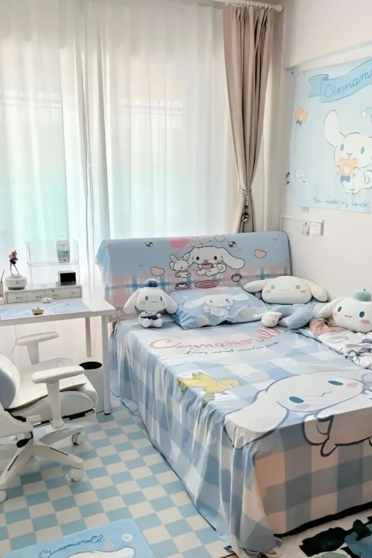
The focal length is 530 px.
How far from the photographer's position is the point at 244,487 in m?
1.91

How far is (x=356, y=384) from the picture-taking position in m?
2.36

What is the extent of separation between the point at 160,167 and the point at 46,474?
2166 mm

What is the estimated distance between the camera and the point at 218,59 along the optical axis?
381 cm

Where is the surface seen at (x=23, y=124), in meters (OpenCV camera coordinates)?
(-1.01, -0.95, 3.33)

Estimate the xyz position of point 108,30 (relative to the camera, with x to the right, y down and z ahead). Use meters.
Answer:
(-0.50, -1.59, 3.46)

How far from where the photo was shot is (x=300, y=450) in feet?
6.50

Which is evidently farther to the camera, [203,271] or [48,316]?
[203,271]

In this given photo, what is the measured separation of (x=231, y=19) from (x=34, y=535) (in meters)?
3.37

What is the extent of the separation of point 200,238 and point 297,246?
0.75 meters

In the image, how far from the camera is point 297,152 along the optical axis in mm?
3825

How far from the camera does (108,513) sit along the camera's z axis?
2.18 meters

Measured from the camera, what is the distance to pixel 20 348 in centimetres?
368

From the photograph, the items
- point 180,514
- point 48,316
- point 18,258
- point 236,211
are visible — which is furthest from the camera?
point 236,211

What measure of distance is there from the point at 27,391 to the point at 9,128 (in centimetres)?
173

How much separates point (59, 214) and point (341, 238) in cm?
185

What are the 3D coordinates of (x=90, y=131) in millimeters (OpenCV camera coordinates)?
(-626, -969, 3532)

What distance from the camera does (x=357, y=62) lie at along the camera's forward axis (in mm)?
3193

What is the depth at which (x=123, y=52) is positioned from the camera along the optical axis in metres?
3.52

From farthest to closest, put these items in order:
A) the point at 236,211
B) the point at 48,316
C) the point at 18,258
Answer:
the point at 236,211, the point at 18,258, the point at 48,316

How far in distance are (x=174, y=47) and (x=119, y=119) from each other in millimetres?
630

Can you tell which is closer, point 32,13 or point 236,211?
point 32,13

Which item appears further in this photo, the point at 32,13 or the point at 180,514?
the point at 32,13
